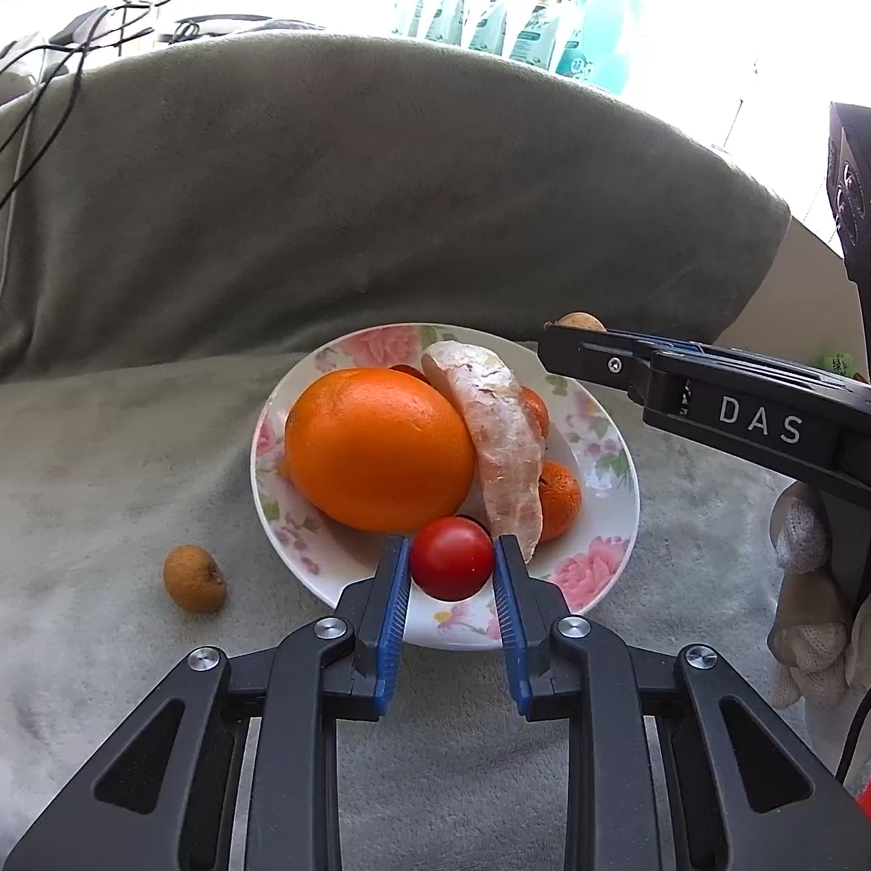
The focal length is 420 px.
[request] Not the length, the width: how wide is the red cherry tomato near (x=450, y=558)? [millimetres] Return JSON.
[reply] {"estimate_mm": 24}
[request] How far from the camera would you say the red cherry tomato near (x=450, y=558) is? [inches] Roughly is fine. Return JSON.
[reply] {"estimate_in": 4}
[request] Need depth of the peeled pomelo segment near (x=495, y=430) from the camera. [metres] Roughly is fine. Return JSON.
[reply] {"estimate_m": 0.16}
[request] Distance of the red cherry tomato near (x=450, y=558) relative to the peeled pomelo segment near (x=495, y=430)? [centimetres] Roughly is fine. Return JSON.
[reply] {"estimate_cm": 6}
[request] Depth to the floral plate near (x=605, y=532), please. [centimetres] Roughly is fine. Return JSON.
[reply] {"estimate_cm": 18}
